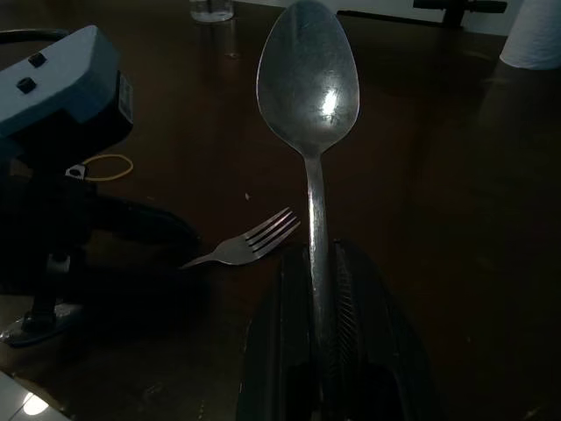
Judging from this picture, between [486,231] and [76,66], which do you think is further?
[486,231]

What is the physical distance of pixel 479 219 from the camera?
23.1 centimetres

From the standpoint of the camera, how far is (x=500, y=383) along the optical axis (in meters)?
0.155

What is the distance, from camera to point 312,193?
4.44 inches

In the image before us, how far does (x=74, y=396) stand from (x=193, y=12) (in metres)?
0.594

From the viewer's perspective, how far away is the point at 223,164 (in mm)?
273

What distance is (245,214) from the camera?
0.764 ft

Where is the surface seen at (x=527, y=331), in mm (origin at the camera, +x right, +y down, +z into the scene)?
(119, 60, 172)

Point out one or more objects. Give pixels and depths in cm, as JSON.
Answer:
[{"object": "fork", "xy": [250, 244], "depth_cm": 21.6}]

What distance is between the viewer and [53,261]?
154 mm

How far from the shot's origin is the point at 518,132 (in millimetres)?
316

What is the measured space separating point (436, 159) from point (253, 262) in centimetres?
17.5

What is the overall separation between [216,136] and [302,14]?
0.184 m

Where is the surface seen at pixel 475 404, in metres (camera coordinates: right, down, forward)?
(0.082, 0.083, 0.150)

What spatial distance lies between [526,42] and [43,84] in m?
0.512

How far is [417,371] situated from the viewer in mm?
67

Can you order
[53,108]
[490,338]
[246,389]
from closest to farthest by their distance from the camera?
[246,389] → [53,108] → [490,338]

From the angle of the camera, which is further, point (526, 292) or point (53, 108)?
point (526, 292)
